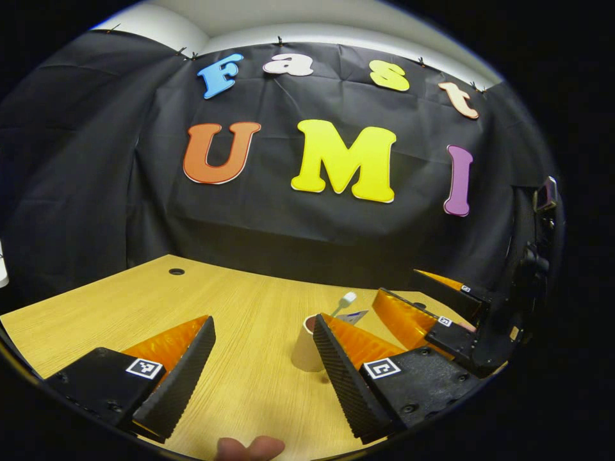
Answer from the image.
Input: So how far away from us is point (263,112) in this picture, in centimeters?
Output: 64.2
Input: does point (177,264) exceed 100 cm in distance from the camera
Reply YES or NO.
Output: NO.
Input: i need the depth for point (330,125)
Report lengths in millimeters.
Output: 639
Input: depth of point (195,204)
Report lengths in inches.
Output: 25.4
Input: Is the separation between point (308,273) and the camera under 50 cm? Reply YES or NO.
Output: NO.
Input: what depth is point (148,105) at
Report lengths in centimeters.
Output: 49.5
